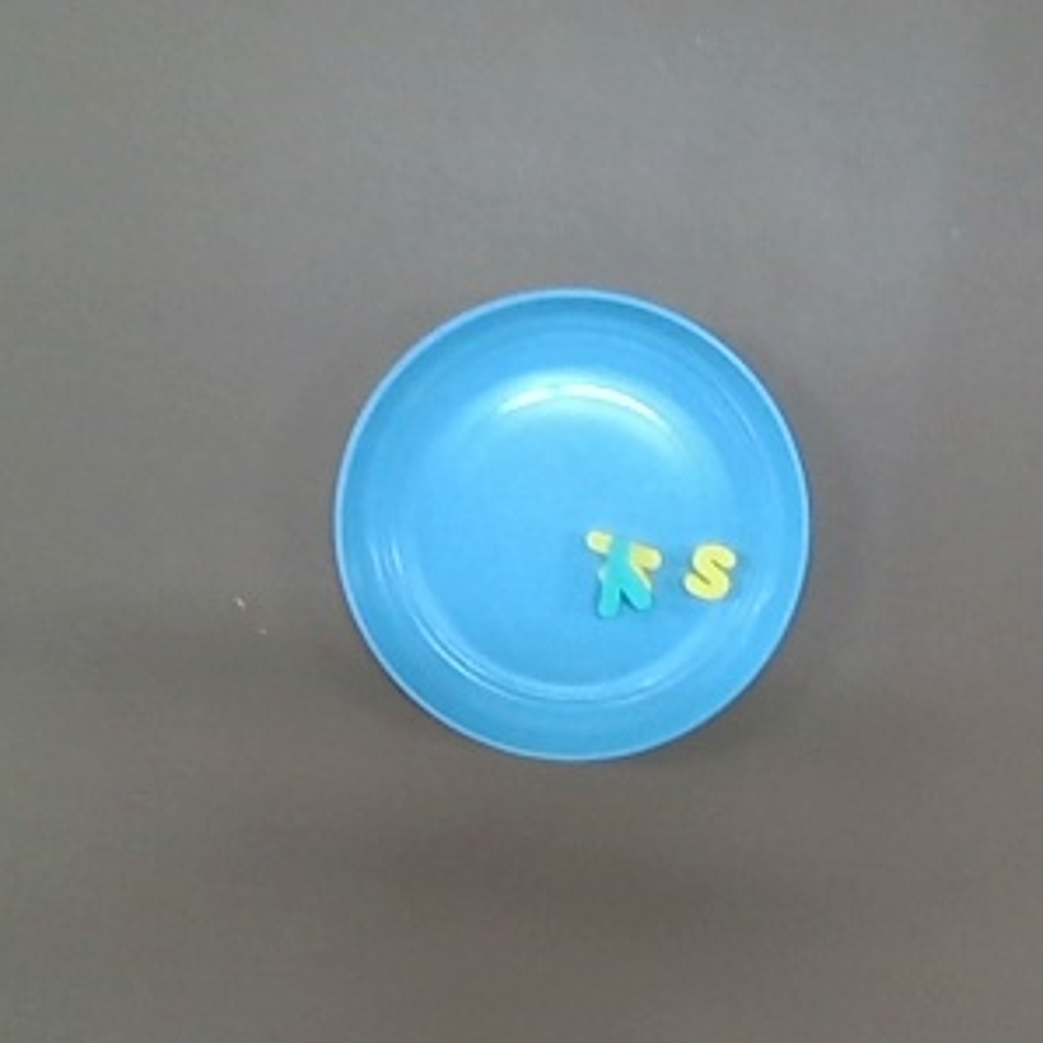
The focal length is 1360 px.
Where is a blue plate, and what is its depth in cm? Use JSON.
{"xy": [572, 502], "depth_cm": 58.4}
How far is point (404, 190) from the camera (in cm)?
56.1
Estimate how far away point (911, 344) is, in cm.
58.1
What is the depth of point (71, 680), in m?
0.598
